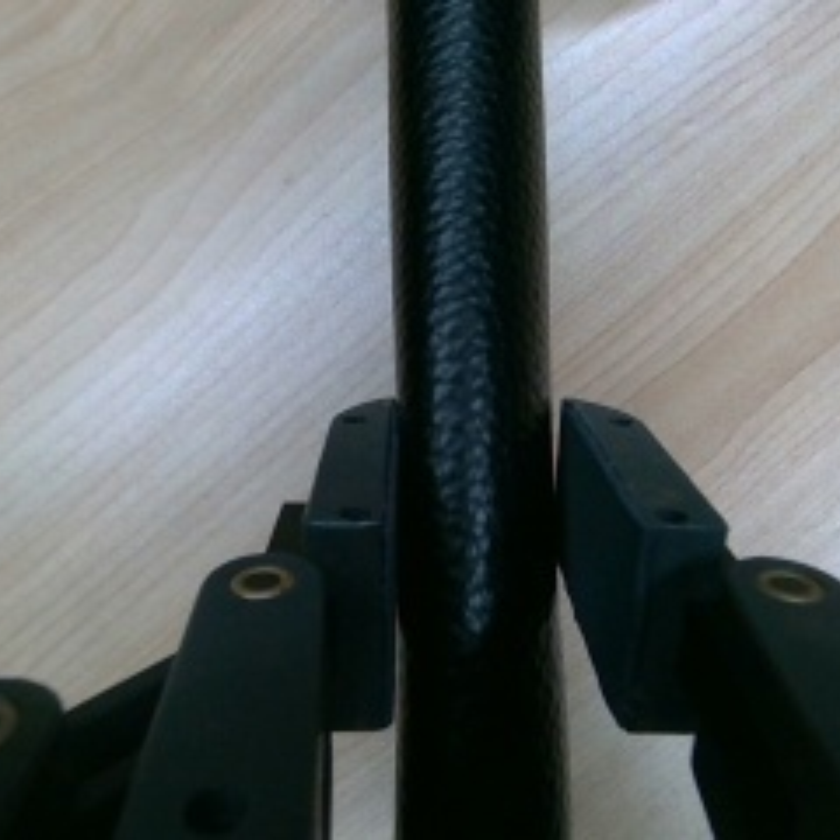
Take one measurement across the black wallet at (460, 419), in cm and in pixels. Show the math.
True size ~ 2.0 cm
Opposite edges: (400, 420), (547, 419)
Size in the image = sqrt((547 - 400)**2 + (420 - 419)**2) = 147 px
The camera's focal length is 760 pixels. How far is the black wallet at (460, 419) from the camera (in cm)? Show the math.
Depth = focal length * true size / size in the image = 760 * 2.0 / 147 = 10.3 cm
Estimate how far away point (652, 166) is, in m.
0.184
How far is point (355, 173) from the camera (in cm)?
19.4
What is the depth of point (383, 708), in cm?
8.2
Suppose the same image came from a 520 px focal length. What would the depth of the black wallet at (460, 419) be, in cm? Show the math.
Depth = focal length * true size / size in the image = 520 * 2.0 / 147 = 7.1 cm
